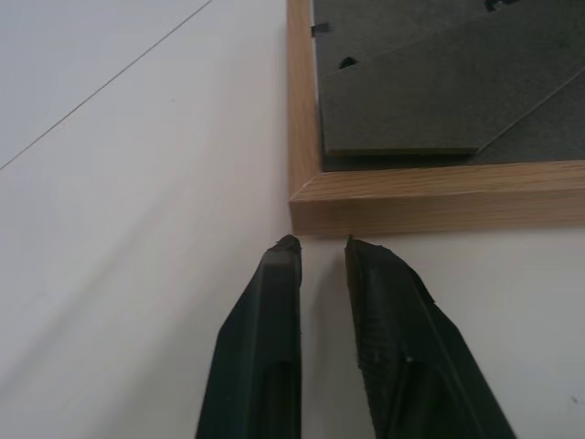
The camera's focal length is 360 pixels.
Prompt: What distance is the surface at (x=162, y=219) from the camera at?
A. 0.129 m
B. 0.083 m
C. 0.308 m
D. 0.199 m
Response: A

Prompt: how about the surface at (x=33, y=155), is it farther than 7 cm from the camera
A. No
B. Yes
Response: B

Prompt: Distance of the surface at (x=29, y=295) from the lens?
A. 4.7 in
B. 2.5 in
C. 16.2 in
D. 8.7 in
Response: A

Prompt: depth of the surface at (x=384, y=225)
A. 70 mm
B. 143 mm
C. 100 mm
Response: C

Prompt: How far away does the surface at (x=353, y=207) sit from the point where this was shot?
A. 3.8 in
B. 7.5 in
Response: A

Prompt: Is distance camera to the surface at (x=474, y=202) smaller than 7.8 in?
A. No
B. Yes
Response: B

